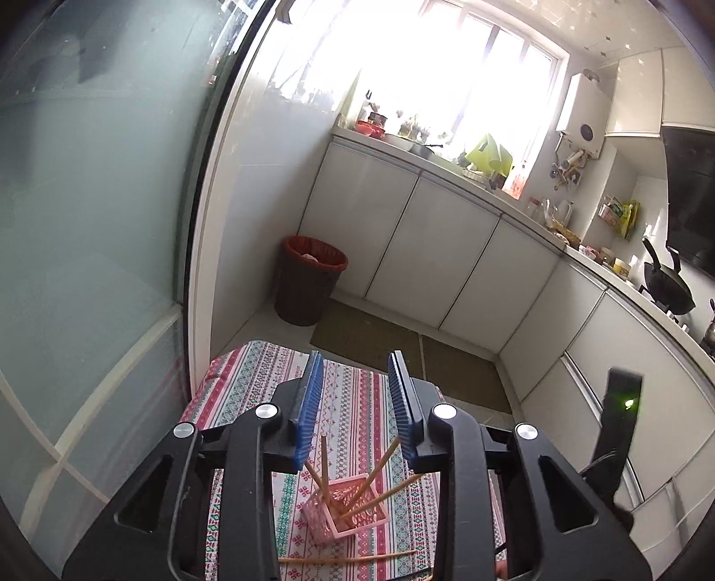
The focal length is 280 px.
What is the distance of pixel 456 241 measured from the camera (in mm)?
1115

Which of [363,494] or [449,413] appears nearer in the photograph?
[449,413]

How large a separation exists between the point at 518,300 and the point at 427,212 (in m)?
0.626

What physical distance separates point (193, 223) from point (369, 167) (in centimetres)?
91.6

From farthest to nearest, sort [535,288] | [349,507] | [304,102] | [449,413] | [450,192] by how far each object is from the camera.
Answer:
[535,288], [450,192], [304,102], [349,507], [449,413]

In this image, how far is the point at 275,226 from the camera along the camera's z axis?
874 mm

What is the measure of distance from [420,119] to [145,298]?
171.1 centimetres

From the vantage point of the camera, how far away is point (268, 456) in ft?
0.200

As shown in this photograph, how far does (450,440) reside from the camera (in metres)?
0.067

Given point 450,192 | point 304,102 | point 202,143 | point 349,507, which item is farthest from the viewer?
point 450,192

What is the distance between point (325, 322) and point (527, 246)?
0.974m

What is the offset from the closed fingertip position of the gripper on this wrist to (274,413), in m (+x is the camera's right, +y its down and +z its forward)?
(-0.025, 0.002, -0.056)

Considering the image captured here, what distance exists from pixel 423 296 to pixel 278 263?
66.4cm

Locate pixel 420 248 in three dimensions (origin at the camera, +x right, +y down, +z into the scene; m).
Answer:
(0.269, -0.187, 1.151)

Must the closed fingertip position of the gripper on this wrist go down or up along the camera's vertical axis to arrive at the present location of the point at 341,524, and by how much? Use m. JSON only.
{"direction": "down", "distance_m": 0.284}

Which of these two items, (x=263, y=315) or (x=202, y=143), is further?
(x=263, y=315)

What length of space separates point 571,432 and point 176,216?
116.1cm

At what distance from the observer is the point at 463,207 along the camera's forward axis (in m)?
1.050

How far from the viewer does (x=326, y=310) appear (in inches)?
48.99

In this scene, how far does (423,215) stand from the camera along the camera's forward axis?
1.089m

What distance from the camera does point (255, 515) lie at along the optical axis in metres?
0.040

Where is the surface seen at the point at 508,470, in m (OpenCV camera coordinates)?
(0.044, 0.052, 0.058)

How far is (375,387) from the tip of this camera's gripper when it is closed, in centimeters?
47.4

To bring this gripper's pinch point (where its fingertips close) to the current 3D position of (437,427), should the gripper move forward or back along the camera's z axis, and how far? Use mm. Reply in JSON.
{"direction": "back", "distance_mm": 58}

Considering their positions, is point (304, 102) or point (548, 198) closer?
point (304, 102)

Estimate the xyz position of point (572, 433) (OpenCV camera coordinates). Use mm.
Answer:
(736, 485, 630)

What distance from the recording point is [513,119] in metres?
1.320
